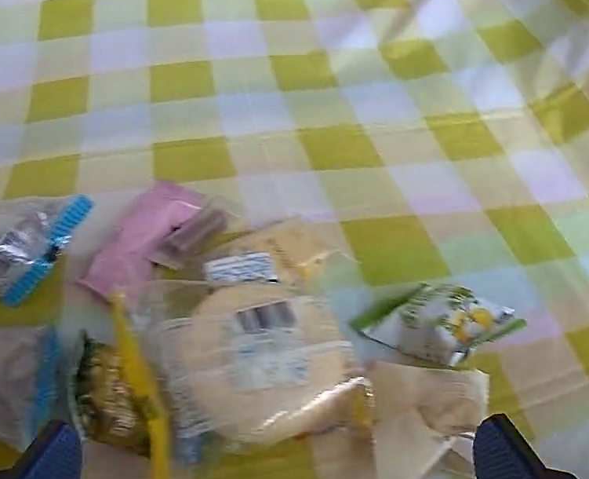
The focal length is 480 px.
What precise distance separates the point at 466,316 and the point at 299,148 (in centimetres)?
19.2

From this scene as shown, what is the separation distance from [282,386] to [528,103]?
373mm

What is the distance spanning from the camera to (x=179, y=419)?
16.7 cm

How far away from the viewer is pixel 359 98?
1.361ft

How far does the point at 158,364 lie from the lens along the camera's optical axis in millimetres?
176

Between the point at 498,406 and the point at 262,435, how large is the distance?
0.12m

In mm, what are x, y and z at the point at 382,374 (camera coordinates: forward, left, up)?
(210, -40, -60)

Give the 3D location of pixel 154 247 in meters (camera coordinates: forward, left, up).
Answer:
(0.255, 0.076, -0.004)

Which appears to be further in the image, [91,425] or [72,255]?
[72,255]

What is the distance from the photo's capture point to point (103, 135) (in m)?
0.36

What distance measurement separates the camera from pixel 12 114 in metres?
0.37

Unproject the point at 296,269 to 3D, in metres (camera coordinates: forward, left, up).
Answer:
(0.249, -0.001, -0.015)

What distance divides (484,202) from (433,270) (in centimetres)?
9.1

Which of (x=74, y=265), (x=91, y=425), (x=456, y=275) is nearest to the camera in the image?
(x=91, y=425)

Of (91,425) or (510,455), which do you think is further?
(91,425)

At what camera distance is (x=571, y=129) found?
0.38 m

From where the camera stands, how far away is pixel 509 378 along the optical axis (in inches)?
9.12

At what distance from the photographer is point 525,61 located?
0.43m

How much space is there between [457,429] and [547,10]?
1.514 feet

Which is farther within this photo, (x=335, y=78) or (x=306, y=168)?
(x=335, y=78)

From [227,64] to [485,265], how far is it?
28.8 centimetres

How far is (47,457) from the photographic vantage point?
8.3 centimetres

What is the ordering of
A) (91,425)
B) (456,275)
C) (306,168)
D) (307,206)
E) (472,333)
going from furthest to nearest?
(306,168)
(307,206)
(456,275)
(472,333)
(91,425)
